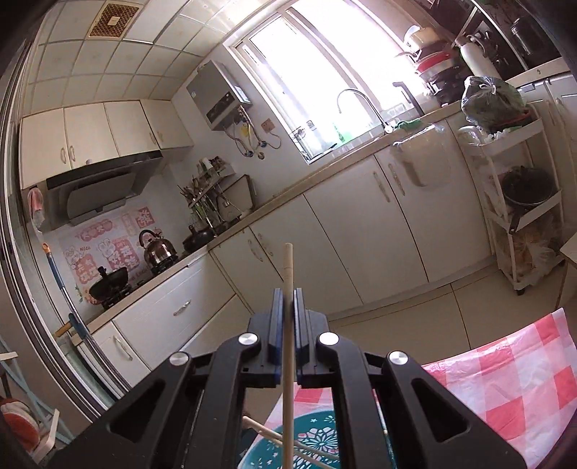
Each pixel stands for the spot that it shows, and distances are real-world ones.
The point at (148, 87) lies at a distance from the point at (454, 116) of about 86.7 in.
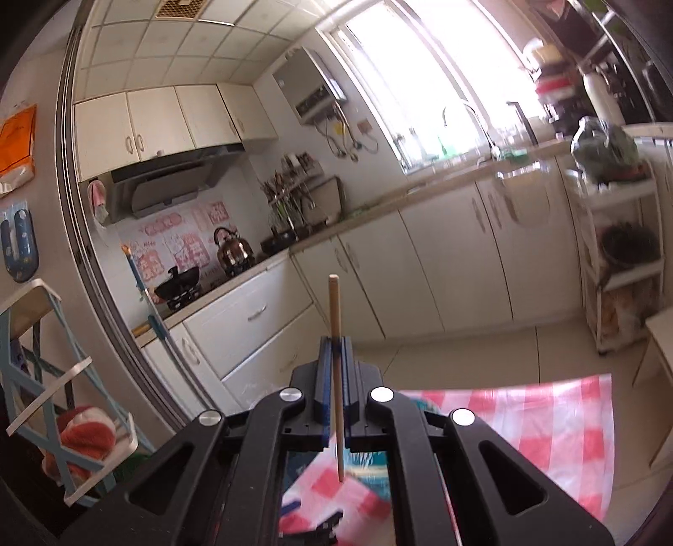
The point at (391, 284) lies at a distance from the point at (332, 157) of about 40.6 in.
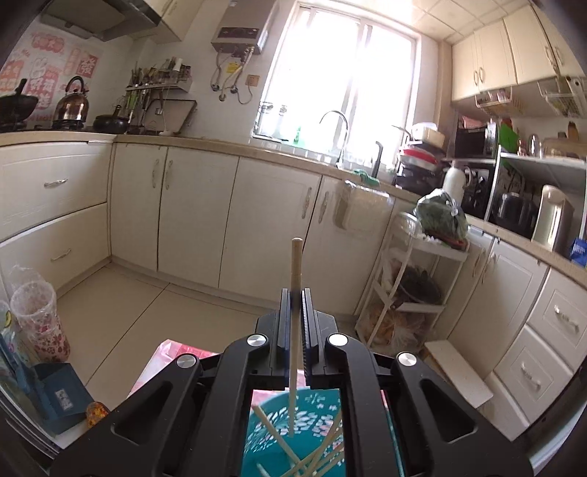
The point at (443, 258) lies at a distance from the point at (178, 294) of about 56.0 in.
